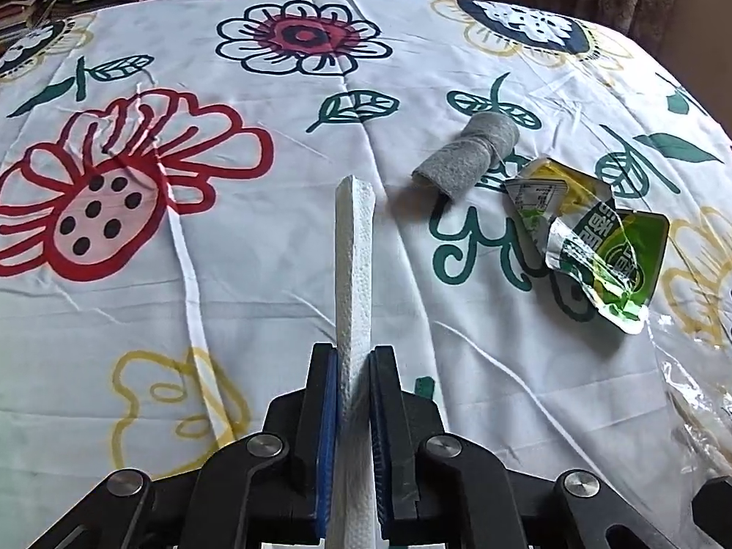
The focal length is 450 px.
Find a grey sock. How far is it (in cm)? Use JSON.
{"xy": [488, 138], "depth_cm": 24.6}
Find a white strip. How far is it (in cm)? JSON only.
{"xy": [349, 548], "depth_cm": 8.7}
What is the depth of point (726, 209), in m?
0.262
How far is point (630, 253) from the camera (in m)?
0.215
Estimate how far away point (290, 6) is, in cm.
40.5
